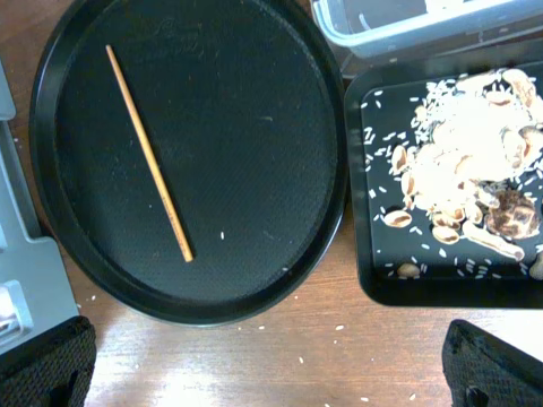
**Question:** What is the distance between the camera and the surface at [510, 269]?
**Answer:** 29.9 centimeters

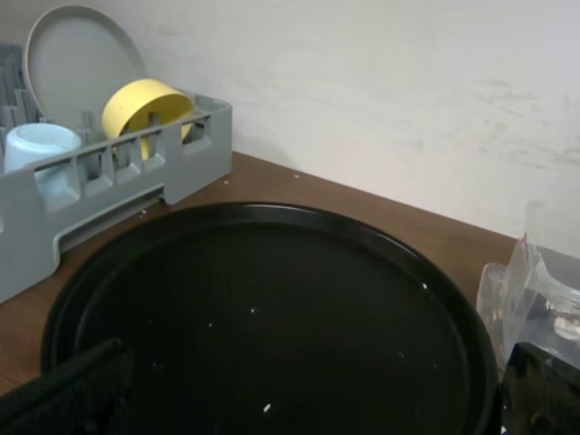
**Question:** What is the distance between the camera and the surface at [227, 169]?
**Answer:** 61.4 centimeters

